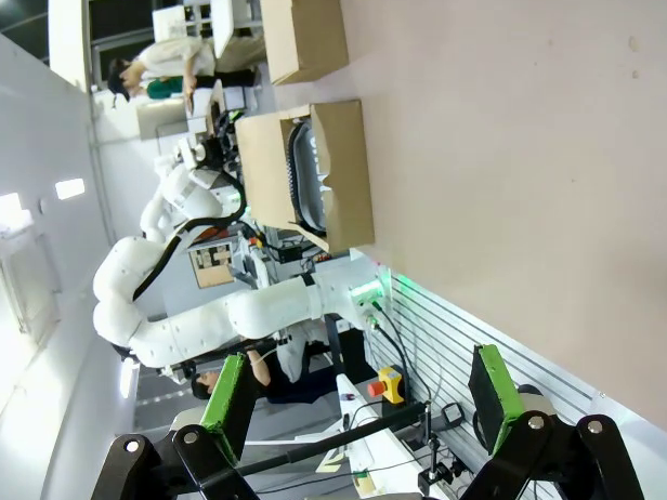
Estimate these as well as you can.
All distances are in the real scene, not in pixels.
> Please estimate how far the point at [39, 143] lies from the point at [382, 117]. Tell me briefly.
Somewhere around 3.973 metres.
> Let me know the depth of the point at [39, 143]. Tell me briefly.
Close to 3.029 metres.
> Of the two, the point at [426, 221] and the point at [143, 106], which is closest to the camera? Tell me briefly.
The nearer one is the point at [426, 221].
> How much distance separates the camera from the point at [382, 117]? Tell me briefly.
It's roughly 0.547 metres from the lens.
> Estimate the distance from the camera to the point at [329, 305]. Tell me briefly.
Its depth is about 0.975 metres.
